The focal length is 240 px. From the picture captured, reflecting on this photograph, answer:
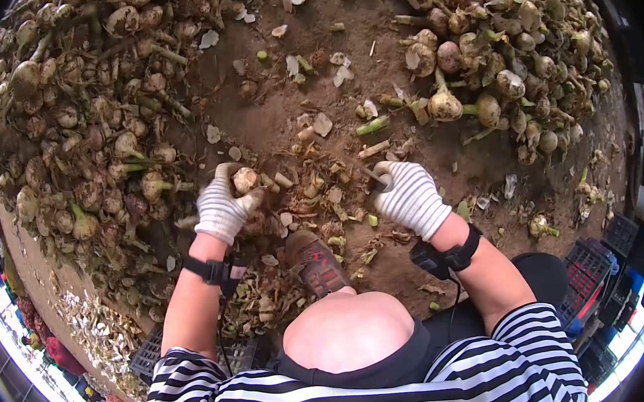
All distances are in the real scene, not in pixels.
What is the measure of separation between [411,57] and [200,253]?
45.3cm

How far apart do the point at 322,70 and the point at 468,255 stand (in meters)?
0.376

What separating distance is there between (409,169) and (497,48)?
0.322 metres

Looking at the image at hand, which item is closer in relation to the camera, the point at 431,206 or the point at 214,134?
the point at 431,206

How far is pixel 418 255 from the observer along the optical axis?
11.80 inches

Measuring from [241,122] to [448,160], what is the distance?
407 mm

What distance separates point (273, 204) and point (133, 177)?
0.319 metres

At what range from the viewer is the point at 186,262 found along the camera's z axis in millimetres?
293

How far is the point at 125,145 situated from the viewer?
0.324m

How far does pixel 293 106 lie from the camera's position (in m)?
0.398

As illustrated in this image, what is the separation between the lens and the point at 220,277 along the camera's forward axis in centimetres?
30.9

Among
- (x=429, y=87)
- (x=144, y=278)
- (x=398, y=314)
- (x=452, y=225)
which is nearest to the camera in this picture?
(x=398, y=314)

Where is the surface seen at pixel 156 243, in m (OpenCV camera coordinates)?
(-0.429, 0.112, 0.498)

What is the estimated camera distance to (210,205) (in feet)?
1.041

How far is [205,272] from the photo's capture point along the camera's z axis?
0.282m

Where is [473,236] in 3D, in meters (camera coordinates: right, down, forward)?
(0.191, 0.044, 0.251)

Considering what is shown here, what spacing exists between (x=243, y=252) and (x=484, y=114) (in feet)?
1.820

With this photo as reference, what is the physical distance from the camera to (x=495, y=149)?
1.362 feet

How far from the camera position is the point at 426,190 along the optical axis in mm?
274

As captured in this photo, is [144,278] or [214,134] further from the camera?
[144,278]

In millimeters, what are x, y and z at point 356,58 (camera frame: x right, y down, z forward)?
(64, -255, 366)

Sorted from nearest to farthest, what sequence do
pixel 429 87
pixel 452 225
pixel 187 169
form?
pixel 452 225 < pixel 429 87 < pixel 187 169
